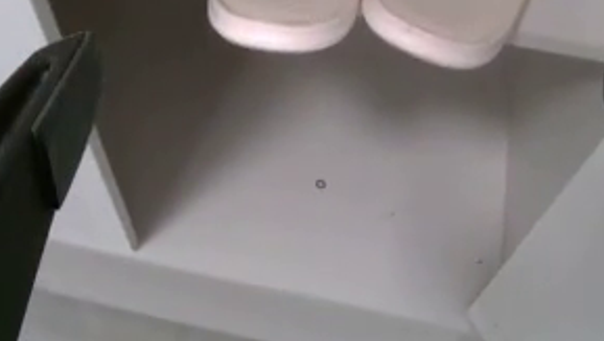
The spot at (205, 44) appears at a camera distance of 20.6 inches.
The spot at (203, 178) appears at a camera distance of 18.4 inches.
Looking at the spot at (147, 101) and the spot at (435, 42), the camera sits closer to the spot at (435, 42).
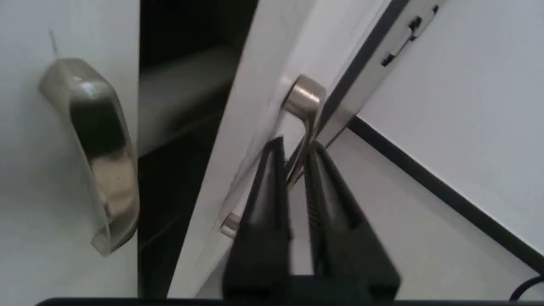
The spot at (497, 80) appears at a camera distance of 30.8 inches.
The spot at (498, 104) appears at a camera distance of 31.1 inches.
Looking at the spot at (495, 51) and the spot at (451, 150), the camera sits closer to the spot at (495, 51).
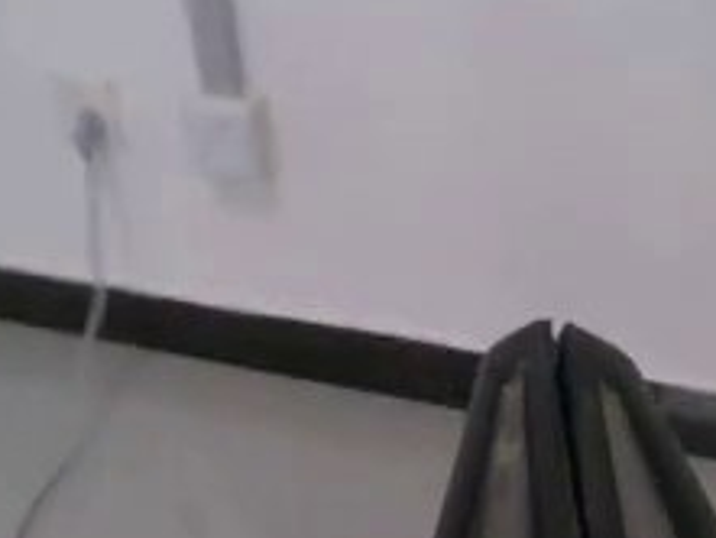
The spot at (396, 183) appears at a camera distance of 33.6 inches.
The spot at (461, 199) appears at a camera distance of 32.9 inches.
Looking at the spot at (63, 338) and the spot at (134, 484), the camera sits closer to the spot at (134, 484).
